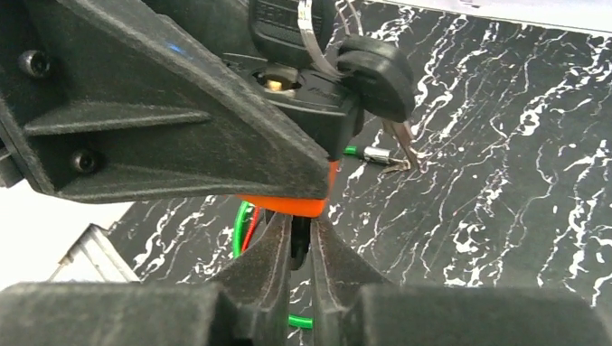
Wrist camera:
**Looking at this photo, what's the depth of the black-headed key at [284, 9] (inches)?**
Approximately 3.7 inches

**which is nearer, point [524, 188] or point [74, 236]**
Point [524, 188]

**Give me the depth of point [357, 219]. [inches]**
Approximately 22.5 inches

**Estimate how far from the lens point [42, 102] is. [inches]**
Approximately 4.0 inches

**Compute the depth of point [496, 90] in camera coordinates. [inches]**
Approximately 23.2 inches

**How far are point [93, 116] and the black-headed key at [284, 9] from each other (inches)?**
Approximately 2.2 inches

**Let me know the depth of point [312, 162]. [inches]**
Approximately 3.9 inches

